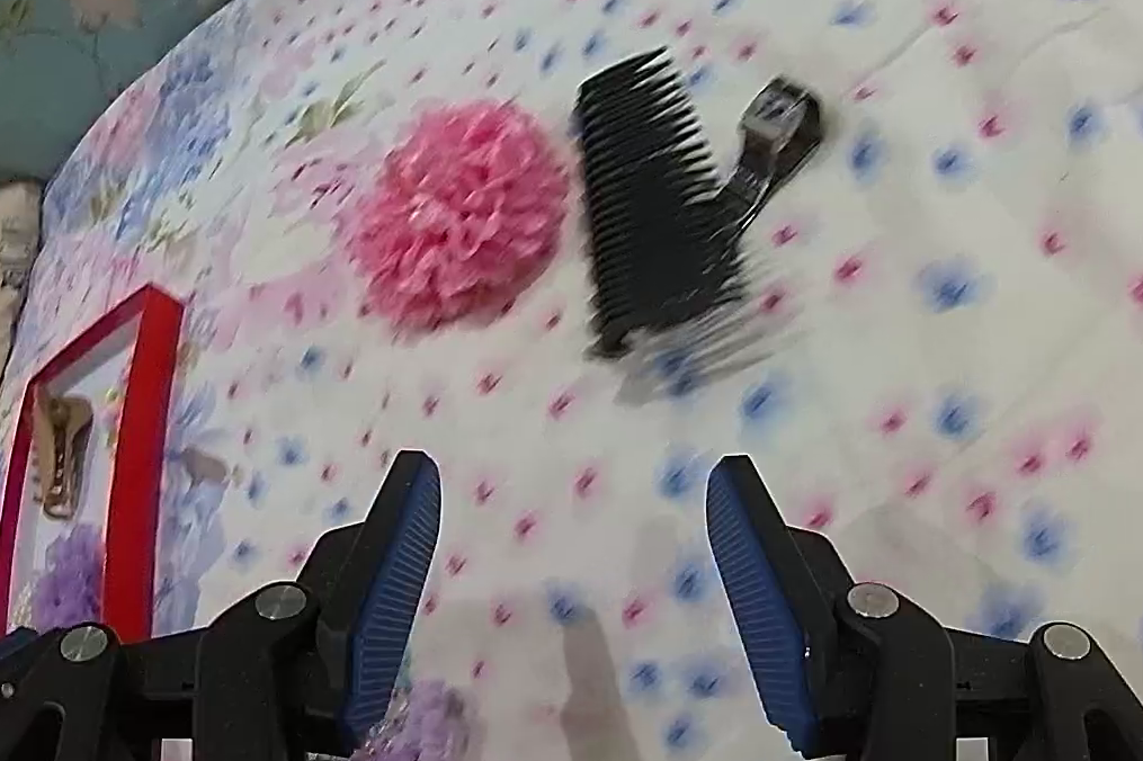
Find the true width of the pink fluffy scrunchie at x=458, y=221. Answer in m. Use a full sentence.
To fit around the pink fluffy scrunchie at x=458, y=221, the fingers should spread 0.093 m.
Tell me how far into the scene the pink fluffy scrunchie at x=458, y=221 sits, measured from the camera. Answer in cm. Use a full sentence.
Along the camera's viewing axis, the pink fluffy scrunchie at x=458, y=221 is 23.8 cm out.
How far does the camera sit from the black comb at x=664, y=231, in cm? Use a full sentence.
The camera sees the black comb at x=664, y=231 at a depth of 21.0 cm.
